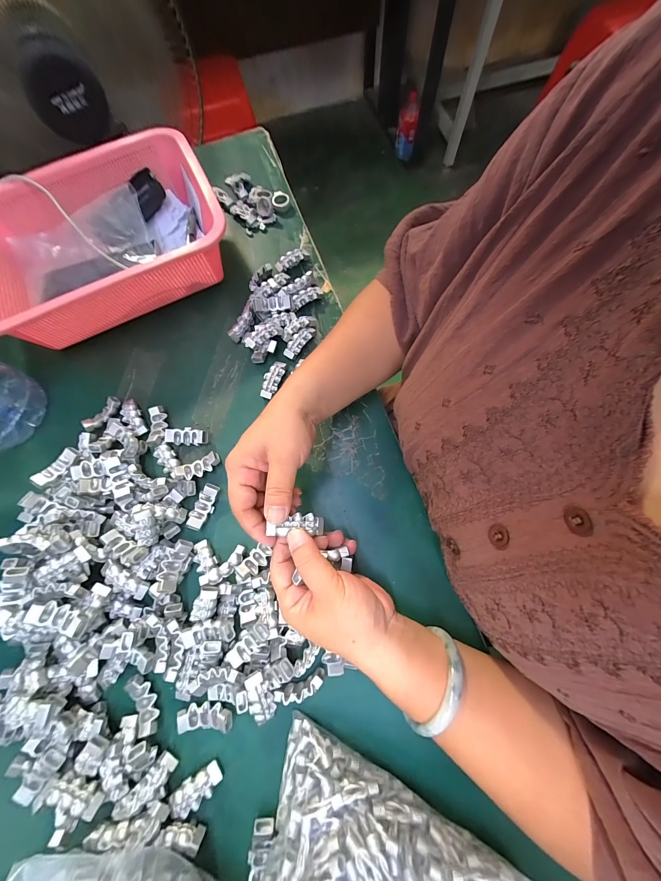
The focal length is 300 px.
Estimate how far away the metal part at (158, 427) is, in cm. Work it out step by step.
Edges: (156, 406), (153, 448)
Actual size ≈ 4.8 cm
Size in the image = √((156 - 153)² + (448 - 406)²) = 42 px
Depth = focal length × actual size / size in the image = 300 × 4.8 / 42 = 34.3 cm
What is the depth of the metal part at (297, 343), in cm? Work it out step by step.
Edges: (311, 327), (285, 357)
Actual size ≈ 4.8 cm
Size in the image = √((311 - 285)² + (357 - 327)²) = 40 px
Depth = focal length × actual size / size in the image = 300 × 4.8 / 40 = 36.0 cm
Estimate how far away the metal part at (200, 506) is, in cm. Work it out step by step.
Edges: (214, 485), (192, 529)
Actual size ≈ 5.2 cm
Size in the image = √((214 - 192)² + (529 - 485)²) = 49 px
Depth = focal length × actual size / size in the image = 300 × 5.2 / 49 = 31.8 cm
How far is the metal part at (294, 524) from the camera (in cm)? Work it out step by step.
Edges: (266, 525), (323, 524)
Actual size ≈ 4.7 cm
Size in the image = √((323 - 266)² + (525 - 524)²) = 57 px
Depth = focal length × actual size / size in the image = 300 × 4.7 / 57 = 24.7 cm
